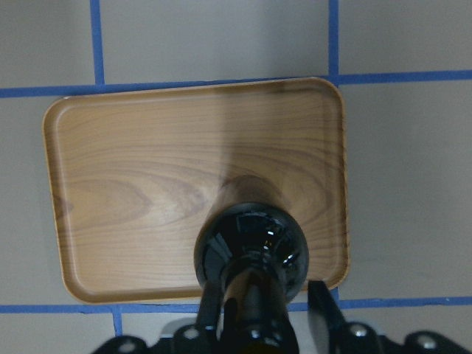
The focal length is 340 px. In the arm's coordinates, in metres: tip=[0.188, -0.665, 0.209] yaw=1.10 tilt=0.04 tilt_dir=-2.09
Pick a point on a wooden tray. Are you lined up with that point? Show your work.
Wooden tray: at (140, 161)
Where the gripper would land: (256, 211)
Offset right in the image ~ -0.124 m
Offset up in the image ~ 0.055 m
Image right, in the arm's axes = (cos(yaw), sin(yaw)) = (cos(1.10), sin(1.10)) = (0.454, 0.891)
Image up, in the arm's axes = (-sin(yaw), cos(yaw)) = (-0.891, 0.454)
Move = offset right * image right + offset up * image up = -0.124 * (0.454, 0.891) + 0.055 * (-0.891, 0.454) = (-0.105, -0.086) m
Target = tip + move = (0.188, -0.665) + (-0.105, -0.086) = (0.083, -0.751) m
Length of the move = sqrt((-0.105)**2 + (-0.086)**2) = 0.136 m
Lined up (within 0.02 m)? 0.136 >= 0.02, so no
